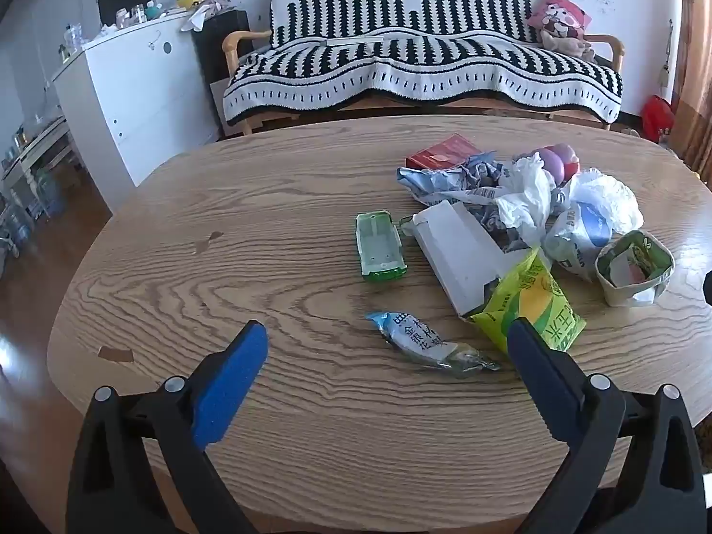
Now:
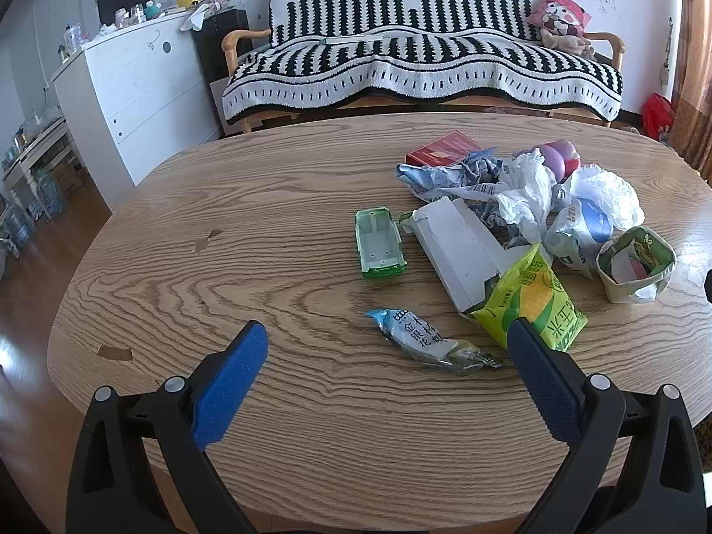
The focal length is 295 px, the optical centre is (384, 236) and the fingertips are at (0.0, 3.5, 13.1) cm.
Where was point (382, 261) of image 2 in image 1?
[383, 264]
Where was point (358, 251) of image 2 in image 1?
[359, 255]
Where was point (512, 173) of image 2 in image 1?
[512, 177]
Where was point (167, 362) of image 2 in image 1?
[168, 364]
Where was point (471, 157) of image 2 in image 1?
[471, 160]
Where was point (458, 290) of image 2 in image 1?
[458, 294]
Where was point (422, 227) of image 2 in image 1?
[422, 231]
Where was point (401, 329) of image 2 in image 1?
[401, 332]
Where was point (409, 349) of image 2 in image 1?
[409, 352]
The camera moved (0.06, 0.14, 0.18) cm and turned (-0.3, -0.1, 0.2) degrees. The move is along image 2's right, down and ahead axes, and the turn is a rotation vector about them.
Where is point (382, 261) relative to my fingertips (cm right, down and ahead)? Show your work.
Same point in image 1: (383, 264)
Lens distortion: small
Without the rotation = (383, 264) rotated by (0.3, 0.1, -0.2) degrees = (384, 262)
Shift in x = 384 - 382 = 2 px, too small to triangulate
Estimated depth: about 22.7 cm
Right of the camera = (x - centre x) * depth / focal length = (382 - 384) * 22.7 / 295 = -0.2 cm
Down from the camera = (y - centre y) * depth / focal length = (261 - 236) * 22.7 / 295 = 1.9 cm
From the fingertips = (right, down, depth) - fingertips = (-0.2, 1.9, 22.7) - (0.0, 3.5, 13.1) = (-0.2, -1.6, 9.6) cm
Between the fingers? no
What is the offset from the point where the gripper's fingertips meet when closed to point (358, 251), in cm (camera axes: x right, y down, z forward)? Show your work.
Same point in image 1: (359, 255)
Lens distortion: small
Without the rotation = (359, 255) rotated by (0.3, 0.1, -0.2) degrees = (360, 254)
Shift in y = 254 - 251 = 3 px, too small to triangulate
Estimated depth: about 23.3 cm
Right of the camera = (x - centre x) * depth / focal length = (358 - 384) * 23.3 / 295 = -2.1 cm
Down from the camera = (y - centre y) * depth / focal length = (251 - 236) * 23.3 / 295 = 1.2 cm
From the fingertips = (right, down, depth) - fingertips = (-2.1, 1.2, 23.3) - (0.0, 3.5, 13.1) = (-2.1, -2.3, 10.2) cm
Between the fingers? no
